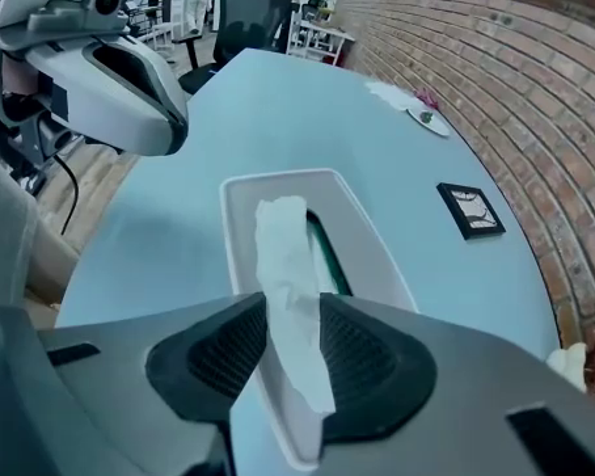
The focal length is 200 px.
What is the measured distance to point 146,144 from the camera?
78 millimetres

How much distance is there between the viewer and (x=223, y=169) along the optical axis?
233 millimetres

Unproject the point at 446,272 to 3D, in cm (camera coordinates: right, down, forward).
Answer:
(19.8, 5.3, 23.4)

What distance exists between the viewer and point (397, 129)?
39.7 cm

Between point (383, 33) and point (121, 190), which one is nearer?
point (121, 190)

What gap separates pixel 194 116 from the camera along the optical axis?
0.892 feet

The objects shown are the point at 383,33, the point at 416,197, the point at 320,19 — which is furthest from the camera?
the point at 320,19

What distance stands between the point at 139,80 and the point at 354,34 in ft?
8.297

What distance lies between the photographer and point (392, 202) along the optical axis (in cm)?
27.1

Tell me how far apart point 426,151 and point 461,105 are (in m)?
0.411

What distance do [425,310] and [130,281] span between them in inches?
11.99

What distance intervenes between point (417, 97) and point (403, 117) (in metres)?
0.322

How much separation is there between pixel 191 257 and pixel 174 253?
0.018 metres

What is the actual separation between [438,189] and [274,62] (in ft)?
1.940

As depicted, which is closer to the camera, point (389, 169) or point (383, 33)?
point (389, 169)

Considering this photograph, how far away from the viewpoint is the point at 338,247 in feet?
0.716

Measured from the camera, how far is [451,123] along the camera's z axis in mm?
545

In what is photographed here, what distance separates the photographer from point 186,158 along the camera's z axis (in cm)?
22.9

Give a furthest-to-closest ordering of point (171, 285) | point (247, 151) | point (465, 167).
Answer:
point (465, 167) > point (247, 151) > point (171, 285)

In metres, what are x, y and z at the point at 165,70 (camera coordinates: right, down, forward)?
(-0.091, -0.108, 0.087)

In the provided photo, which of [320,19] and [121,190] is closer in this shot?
[121,190]

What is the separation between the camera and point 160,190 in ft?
0.657

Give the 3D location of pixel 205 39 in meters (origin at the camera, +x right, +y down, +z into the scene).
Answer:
(-1.698, -3.441, 2.225)
